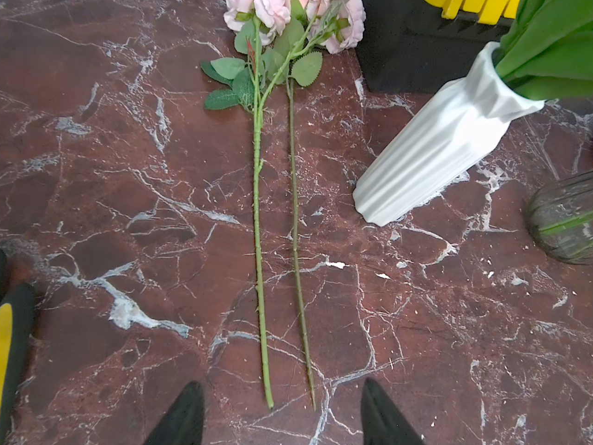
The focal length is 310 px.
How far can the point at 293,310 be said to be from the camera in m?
0.30

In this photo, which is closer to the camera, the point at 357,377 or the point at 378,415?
the point at 378,415

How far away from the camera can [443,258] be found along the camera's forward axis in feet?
1.22

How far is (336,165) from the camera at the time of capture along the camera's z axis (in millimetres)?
374

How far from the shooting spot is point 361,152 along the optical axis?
15.46 inches

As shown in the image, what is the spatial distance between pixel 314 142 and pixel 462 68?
0.740ft

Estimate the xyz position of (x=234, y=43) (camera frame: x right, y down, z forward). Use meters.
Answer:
(-0.083, -0.220, 0.398)

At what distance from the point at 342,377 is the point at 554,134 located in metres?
0.53

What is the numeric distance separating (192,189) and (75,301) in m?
0.14

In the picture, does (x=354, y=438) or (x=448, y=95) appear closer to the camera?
(x=448, y=95)

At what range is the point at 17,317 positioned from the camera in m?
0.21

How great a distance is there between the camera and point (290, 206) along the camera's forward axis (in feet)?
1.10

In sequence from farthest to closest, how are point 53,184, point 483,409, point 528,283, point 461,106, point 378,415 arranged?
point 528,283, point 483,409, point 53,184, point 461,106, point 378,415

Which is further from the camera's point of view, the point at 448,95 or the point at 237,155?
the point at 237,155

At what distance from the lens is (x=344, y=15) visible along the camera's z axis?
385 millimetres

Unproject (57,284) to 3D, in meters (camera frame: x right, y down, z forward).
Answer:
(-0.198, 0.048, 0.247)

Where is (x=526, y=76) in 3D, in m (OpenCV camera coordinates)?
(0.140, -0.084, 0.196)

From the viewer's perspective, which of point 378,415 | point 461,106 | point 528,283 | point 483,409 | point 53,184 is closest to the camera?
point 378,415

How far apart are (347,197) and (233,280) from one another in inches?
6.28

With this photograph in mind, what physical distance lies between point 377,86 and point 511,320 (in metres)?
0.31

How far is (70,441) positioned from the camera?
0.22m

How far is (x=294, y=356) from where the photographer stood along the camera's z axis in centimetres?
28.2

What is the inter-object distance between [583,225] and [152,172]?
490mm
